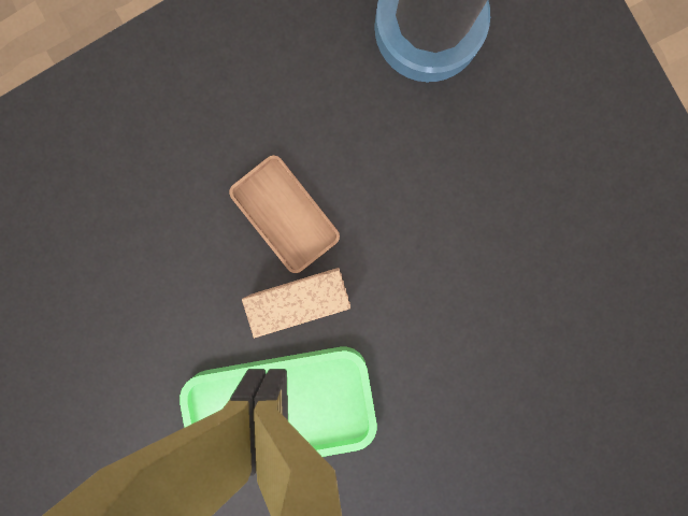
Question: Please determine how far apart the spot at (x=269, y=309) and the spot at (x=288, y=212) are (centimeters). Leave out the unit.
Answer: 8.3

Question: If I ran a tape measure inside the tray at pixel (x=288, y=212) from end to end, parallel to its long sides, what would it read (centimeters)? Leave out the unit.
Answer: 8.4

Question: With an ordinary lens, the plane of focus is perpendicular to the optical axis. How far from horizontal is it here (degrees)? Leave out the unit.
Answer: 1

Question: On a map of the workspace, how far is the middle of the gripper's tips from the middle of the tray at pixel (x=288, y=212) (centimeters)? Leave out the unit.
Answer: 8.6

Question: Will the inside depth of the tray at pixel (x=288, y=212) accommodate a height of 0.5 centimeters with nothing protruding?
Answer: yes

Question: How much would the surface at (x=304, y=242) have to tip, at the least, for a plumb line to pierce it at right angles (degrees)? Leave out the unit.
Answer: 0

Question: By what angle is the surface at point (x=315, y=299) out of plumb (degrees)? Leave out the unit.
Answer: 90

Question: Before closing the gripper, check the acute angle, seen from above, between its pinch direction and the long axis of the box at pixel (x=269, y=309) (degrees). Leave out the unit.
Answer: 16

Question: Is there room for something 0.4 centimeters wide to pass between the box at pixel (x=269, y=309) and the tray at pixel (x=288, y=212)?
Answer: yes

